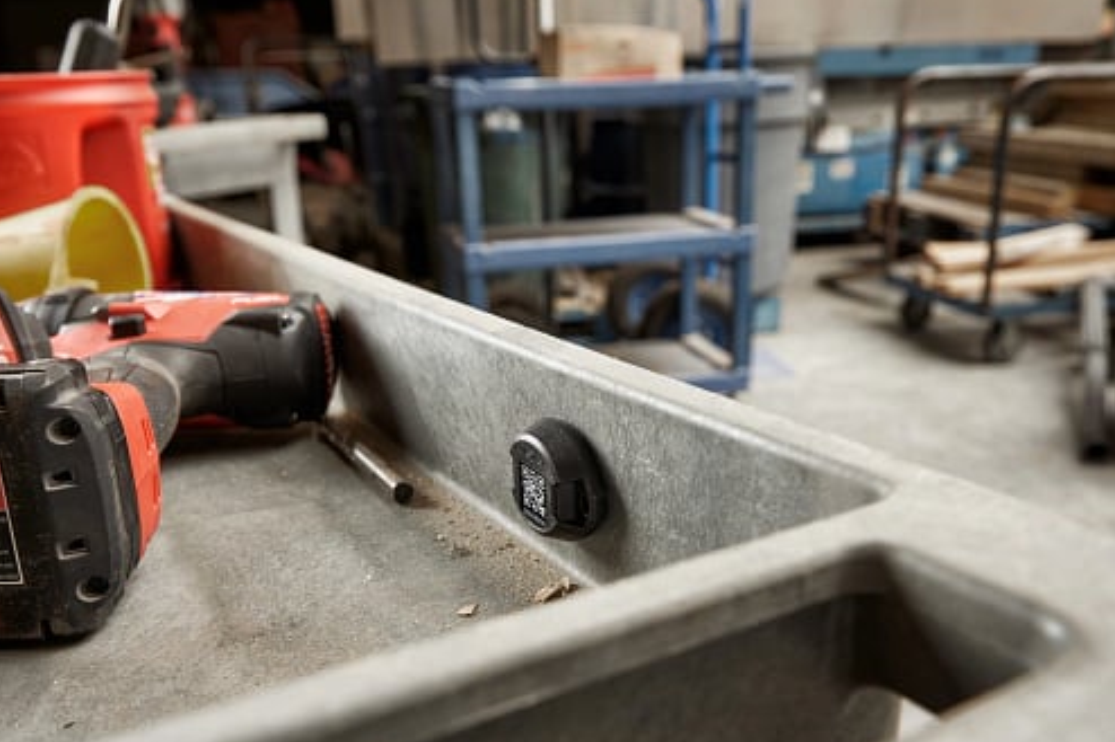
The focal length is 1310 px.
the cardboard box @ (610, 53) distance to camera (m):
3.61
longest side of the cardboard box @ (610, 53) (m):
0.40
